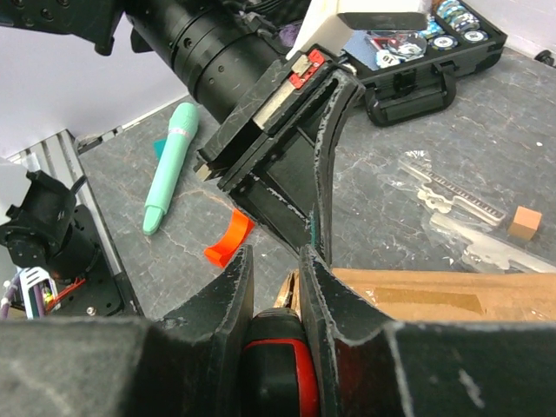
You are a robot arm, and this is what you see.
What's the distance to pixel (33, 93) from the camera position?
roughly 634 millimetres
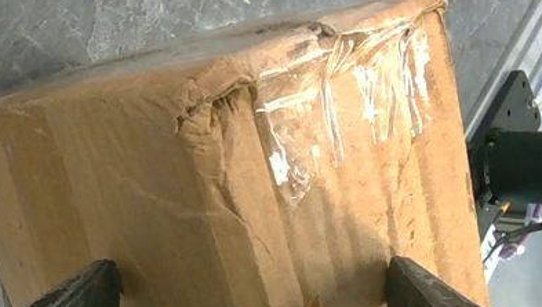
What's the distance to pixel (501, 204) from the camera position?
roughly 540 millimetres
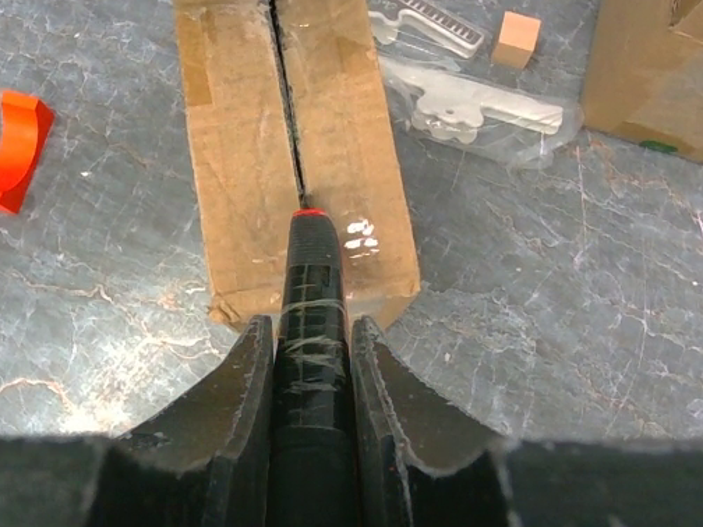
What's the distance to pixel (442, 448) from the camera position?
roughly 73 millimetres
